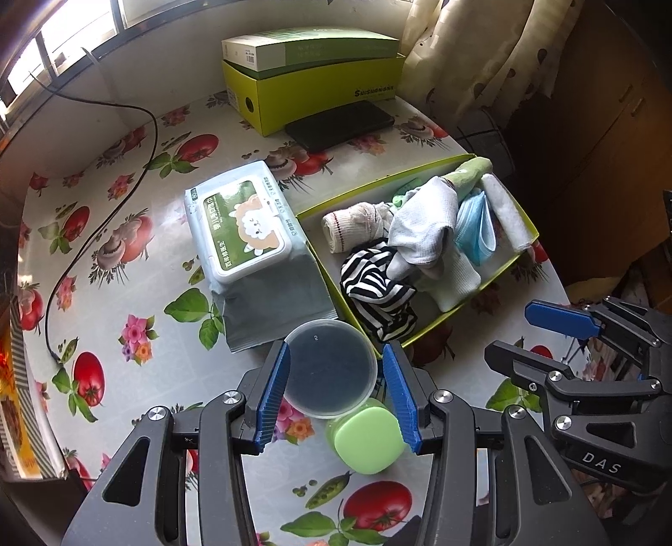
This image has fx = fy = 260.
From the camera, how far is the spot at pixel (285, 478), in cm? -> The camera is 18.5cm from the spot at pixel (285, 478).
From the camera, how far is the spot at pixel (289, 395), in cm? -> The camera is 16.1cm from the spot at pixel (289, 395).
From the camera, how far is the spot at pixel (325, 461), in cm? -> The camera is 19.5cm from the spot at pixel (325, 461).
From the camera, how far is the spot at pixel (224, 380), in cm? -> The camera is 21.3cm from the spot at pixel (224, 380).
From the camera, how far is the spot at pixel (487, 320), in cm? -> The camera is 25.5cm from the spot at pixel (487, 320).
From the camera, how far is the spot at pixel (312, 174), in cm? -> The camera is 30.3cm from the spot at pixel (312, 174).
